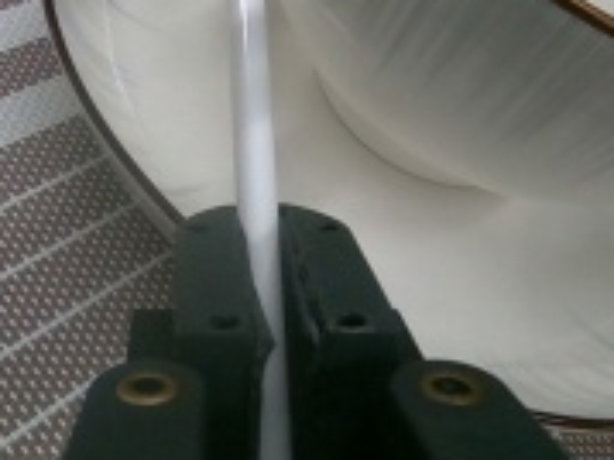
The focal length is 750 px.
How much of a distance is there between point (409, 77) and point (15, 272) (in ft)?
0.252

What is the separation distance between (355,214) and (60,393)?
75 millimetres

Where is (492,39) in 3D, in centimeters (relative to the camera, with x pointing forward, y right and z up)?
(11.2, 2.6, 2.7)

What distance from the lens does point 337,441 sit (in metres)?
0.079

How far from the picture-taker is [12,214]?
136mm

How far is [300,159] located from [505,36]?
0.218 feet

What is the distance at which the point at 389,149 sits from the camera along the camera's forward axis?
0.541 feet

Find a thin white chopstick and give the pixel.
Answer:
(248, 135)

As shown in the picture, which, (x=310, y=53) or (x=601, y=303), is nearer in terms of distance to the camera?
(x=310, y=53)

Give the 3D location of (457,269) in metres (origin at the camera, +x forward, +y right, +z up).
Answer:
(0.168, 0.032, -0.008)

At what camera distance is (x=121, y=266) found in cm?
14.0

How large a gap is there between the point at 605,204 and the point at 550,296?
3.2cm

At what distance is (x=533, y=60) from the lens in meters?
0.112

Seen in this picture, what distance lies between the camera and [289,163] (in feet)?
0.551

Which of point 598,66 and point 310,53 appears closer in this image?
point 598,66

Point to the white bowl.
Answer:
(591,1)

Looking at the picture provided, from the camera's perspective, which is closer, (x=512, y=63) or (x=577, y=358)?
(x=512, y=63)

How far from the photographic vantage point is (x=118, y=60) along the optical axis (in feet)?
0.496

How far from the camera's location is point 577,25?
0.106m
